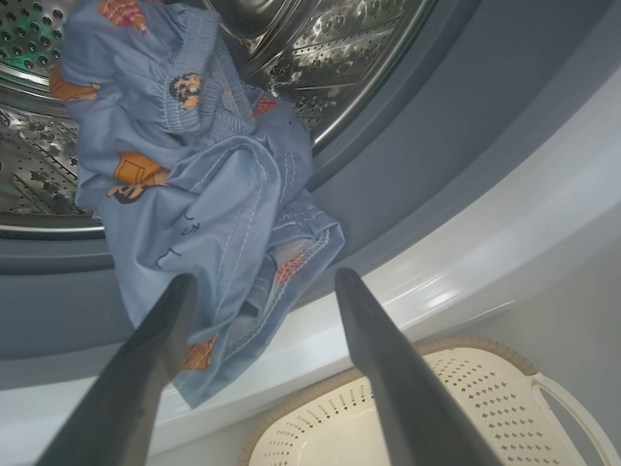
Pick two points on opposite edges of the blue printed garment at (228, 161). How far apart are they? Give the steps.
True size: about 12.3 cm
Opposite edges: (101, 219), (304, 127)
Size in pixels = sqrt((304 - 101)^2 + (219 - 127)^2) = 223 px
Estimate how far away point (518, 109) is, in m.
0.11
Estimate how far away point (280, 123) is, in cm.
18.8
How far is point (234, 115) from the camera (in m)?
0.17
